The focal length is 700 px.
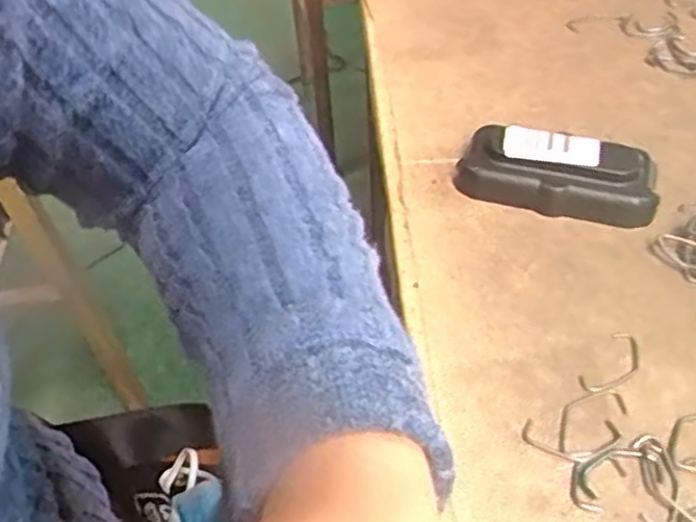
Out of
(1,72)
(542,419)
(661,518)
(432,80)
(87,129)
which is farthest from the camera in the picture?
(432,80)

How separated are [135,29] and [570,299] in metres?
0.248

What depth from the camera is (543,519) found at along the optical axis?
290mm

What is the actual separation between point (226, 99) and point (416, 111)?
0.786 ft

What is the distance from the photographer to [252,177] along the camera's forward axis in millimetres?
228

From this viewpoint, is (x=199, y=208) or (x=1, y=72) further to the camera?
(x=199, y=208)

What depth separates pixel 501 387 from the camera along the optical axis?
1.069 ft

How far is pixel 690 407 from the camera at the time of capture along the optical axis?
32.1 cm

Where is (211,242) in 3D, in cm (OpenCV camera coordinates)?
(-4.2, -0.6, 21.7)

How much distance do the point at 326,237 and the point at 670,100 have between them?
0.349m

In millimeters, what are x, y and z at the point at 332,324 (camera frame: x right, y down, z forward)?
(-4, 16, 179)

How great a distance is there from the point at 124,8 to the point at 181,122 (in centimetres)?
4.1

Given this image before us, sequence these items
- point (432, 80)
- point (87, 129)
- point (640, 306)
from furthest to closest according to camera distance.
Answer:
1. point (432, 80)
2. point (640, 306)
3. point (87, 129)

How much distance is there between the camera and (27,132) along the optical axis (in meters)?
0.206

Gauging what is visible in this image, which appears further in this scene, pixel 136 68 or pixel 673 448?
pixel 673 448

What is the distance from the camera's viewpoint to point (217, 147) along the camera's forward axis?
0.238m

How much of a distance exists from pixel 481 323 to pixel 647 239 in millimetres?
111

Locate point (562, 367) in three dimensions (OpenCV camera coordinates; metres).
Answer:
(0.103, 0.051, 0.336)

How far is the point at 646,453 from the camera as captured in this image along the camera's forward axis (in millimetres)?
305

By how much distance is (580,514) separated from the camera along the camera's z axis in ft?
0.956

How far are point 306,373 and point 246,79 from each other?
0.134 m

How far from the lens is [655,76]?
48.2 centimetres

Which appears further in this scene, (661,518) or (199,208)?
(661,518)
